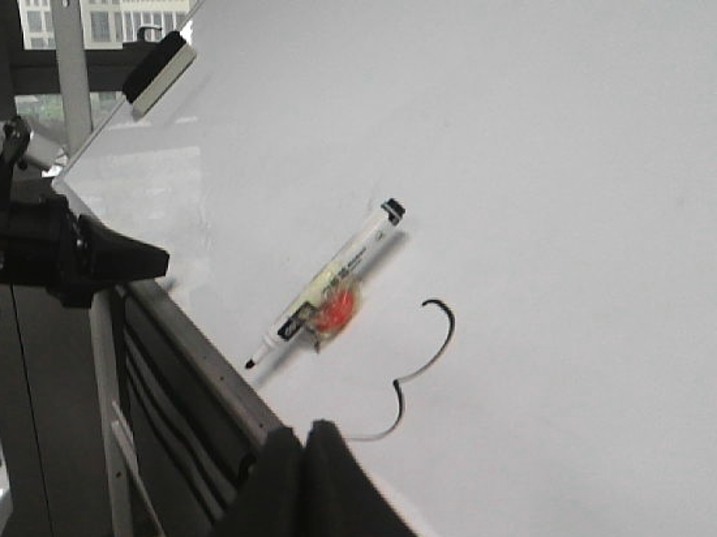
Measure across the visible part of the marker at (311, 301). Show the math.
Real size ≈ 13.7 cm
Opposite edges: (251, 368), (399, 204)
Apparent size = sqrt((399 - 251)^2 + (368 - 204)^2) = 221 px
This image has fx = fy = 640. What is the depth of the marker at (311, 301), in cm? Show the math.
Distance from the camera = focal length * real size / apparent size = 640 * 13.7 / 221 = 39.7 cm
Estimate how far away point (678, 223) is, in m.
0.286
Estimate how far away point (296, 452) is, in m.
0.100
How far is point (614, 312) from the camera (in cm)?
28.6
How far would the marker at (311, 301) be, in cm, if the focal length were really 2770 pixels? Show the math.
Distance from the camera = focal length * real size / apparent size = 2770 * 13.7 / 221 = 171.7 cm
